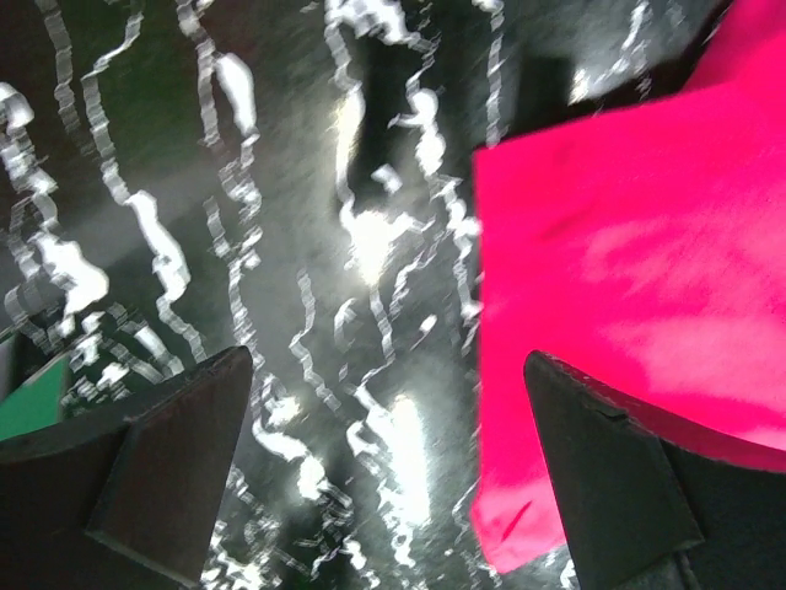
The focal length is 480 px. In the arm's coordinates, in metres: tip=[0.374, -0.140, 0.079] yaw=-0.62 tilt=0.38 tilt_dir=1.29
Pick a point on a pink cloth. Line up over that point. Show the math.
Pink cloth: at (634, 245)
Going straight down, the gripper lands at: (410, 272)
Gap right in the picture ≈ 0.077 m
Gap up in the picture ≈ 0.029 m
Picture right, in the arm's axes = (cos(yaw), sin(yaw)) = (cos(-0.62), sin(-0.62)) = (0.814, -0.581)
Picture up, in the arm's axes = (-sin(yaw), cos(yaw)) = (0.581, 0.814)
Move = gap right × picture right + gap up × picture up = 0.077 × (0.814, -0.581) + 0.029 × (0.581, 0.814) = (0.080, -0.021) m
New position = tip + move = (0.374, -0.140) + (0.080, -0.021) = (0.454, -0.161) m
Distance to move = √(0.080² + (-0.021)²) = 0.083 m
Lined up to begin with (within 0.02 m)? 0.083 ≥ 0.02, so no
